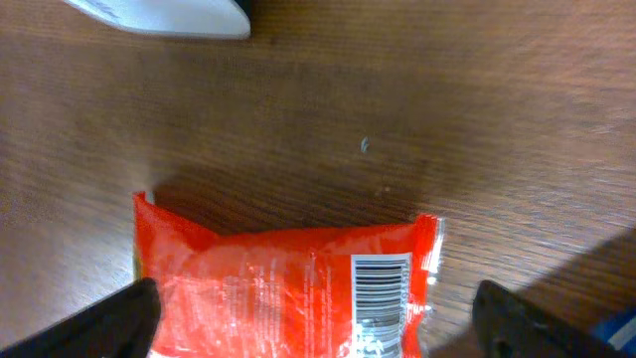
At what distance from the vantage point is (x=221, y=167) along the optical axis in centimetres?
16.4

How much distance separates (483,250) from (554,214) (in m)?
0.027

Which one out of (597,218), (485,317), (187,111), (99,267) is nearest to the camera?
(485,317)

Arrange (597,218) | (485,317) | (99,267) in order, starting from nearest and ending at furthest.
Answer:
1. (485,317)
2. (597,218)
3. (99,267)

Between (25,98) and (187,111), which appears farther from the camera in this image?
(25,98)

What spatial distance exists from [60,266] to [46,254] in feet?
0.051

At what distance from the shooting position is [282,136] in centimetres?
15.0

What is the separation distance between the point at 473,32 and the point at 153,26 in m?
0.143

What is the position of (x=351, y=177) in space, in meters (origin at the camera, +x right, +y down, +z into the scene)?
(0.016, 0.000, 0.141)

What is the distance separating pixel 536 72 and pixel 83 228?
0.844 feet

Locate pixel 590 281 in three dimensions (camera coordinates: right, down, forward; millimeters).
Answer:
(98, 37, 114)

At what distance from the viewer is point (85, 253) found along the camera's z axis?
21.0 cm

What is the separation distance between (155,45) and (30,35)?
0.105 meters

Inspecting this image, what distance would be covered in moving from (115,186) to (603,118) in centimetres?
23.5

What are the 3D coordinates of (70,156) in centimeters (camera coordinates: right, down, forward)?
(-15.7, -1.4, 20.5)

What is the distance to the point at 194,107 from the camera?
16.6cm

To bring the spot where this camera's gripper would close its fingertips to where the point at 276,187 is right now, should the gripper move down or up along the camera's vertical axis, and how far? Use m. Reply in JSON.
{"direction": "up", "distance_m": 0.030}

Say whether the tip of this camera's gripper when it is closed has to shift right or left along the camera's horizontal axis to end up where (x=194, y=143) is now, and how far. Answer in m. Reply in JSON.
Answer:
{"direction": "left", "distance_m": 0.063}

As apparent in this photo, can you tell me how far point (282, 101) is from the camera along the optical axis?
0.148 metres

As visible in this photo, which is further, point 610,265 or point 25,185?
point 25,185

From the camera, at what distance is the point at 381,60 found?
0.429ft

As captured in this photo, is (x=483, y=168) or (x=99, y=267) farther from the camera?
(x=99, y=267)

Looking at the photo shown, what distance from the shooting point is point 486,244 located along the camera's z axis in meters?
0.125

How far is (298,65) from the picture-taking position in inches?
5.65

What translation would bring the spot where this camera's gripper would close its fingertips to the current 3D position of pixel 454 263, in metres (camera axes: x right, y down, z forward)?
(0.057, 0.000, 0.035)

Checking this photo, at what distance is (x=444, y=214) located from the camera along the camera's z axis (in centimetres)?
12.9

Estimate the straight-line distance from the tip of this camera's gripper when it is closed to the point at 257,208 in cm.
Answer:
7.3
